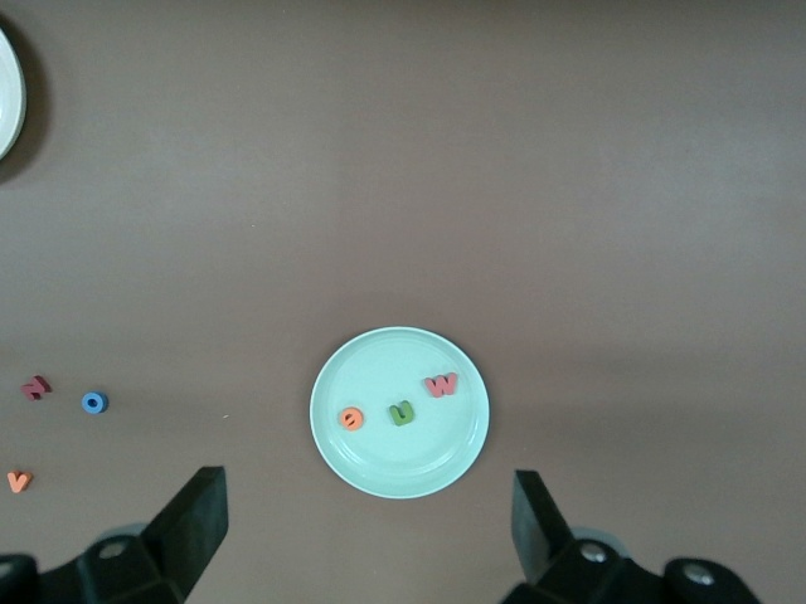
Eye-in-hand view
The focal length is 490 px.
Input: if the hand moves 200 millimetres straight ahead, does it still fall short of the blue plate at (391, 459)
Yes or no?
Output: yes
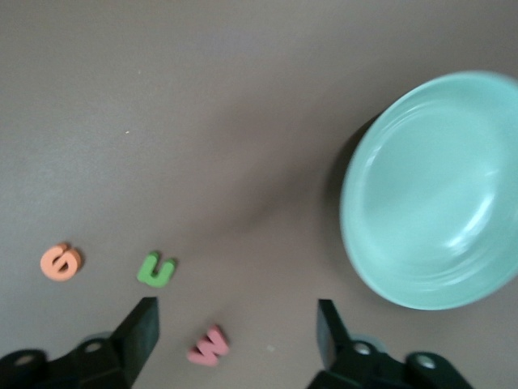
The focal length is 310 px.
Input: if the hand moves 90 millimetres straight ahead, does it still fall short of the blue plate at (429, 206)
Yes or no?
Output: yes
